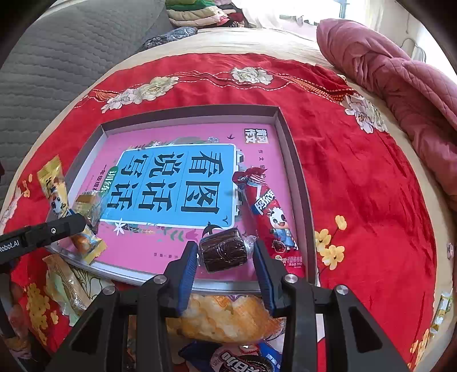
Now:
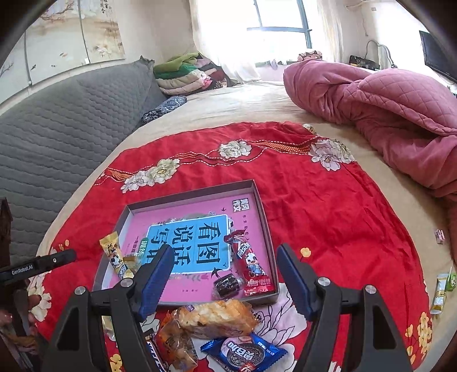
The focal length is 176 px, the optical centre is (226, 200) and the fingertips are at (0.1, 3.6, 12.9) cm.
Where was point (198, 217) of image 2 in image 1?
[192, 142]
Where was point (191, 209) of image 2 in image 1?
[184, 132]
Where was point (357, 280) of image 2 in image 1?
[394, 273]
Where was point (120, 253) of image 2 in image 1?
[65, 193]
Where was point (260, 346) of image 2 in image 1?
[269, 360]
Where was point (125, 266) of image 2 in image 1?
[71, 213]
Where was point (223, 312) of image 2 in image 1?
[227, 322]
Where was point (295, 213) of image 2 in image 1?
[331, 163]
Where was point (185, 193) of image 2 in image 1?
[179, 109]
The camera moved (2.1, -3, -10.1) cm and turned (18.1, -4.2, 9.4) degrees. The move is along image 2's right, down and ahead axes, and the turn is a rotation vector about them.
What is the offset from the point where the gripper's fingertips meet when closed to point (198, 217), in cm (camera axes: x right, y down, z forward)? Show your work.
Same point in image 1: (192, 142)
Lens distortion: too large to triangulate
Depth ≈ 34.0 cm
Right of the camera = (x - centre x) * depth / focal length = (198 - 226) * 34.0 / 176 = -5.4 cm
Down from the camera = (y - centre y) * depth / focal length = (217 - 200) * 34.0 / 176 = 3.3 cm
Offset = (right, down, depth) - fingertips = (-5.4, 3.3, 34.0) - (0.1, 3.6, 12.9) = (-5.5, -0.3, 21.1) cm
If I closed now, would that point be between the fingertips? no
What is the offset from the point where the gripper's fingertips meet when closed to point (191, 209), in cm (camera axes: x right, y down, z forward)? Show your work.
Same point in image 1: (184, 132)
Lens distortion: too large to triangulate
Depth ≈ 36.0 cm
Right of the camera ≈ -7.3 cm
Down from the camera ≈ 1.9 cm
Offset = (right, down, depth) - fingertips = (-7.3, 1.9, 36.0) - (0.1, 3.6, 12.9) = (-7.4, -1.7, 23.1) cm
If I closed now, would that point be between the fingertips? no
